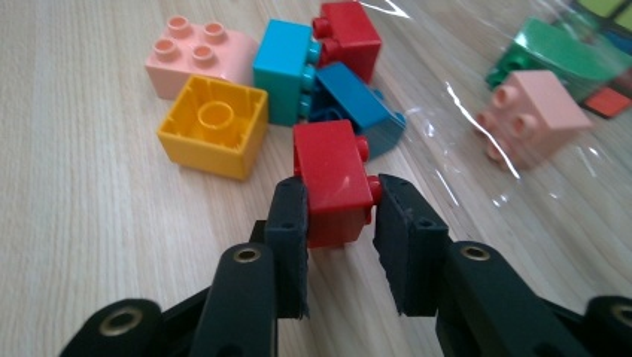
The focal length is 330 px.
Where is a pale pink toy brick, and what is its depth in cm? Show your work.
Pixel: (534, 119)
Edges: (504, 84), (556, 151)
Size in pixels = √((556 − 504)² + (151 − 84)²) = 85 px
True size ≈ 3.5 cm
Distance = focal length × true size / size in pixels = 330 × 3.5 / 85 = 13.6 cm
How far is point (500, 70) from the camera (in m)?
0.166
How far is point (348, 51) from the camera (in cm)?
13.7
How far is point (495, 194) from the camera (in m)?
0.143
